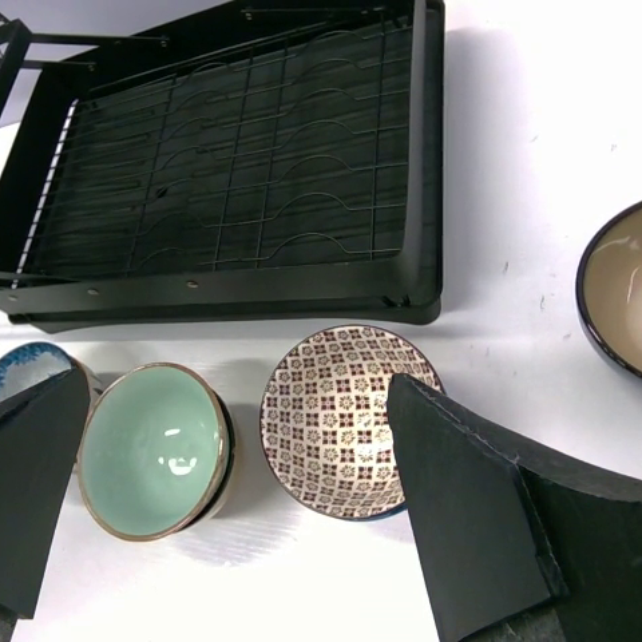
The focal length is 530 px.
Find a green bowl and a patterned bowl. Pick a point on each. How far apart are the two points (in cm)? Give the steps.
Green bowl: pixel (154, 454), depth ≈ 40.1 cm
Patterned bowl: pixel (327, 438), depth ≈ 36.7 cm
Gap across the image ≈ 12.8 cm
Depth gap = 40.1 - 36.7 = 3.4 cm
Straight-line distance = √(gap across the image² + depth gap²) = √(12.8² + 3.4²) = 13.2 cm
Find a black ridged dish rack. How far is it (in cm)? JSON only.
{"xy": [232, 161], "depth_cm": 51.0}
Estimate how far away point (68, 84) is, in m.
0.600
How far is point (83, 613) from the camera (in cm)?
42.3
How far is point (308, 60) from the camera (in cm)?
50.9
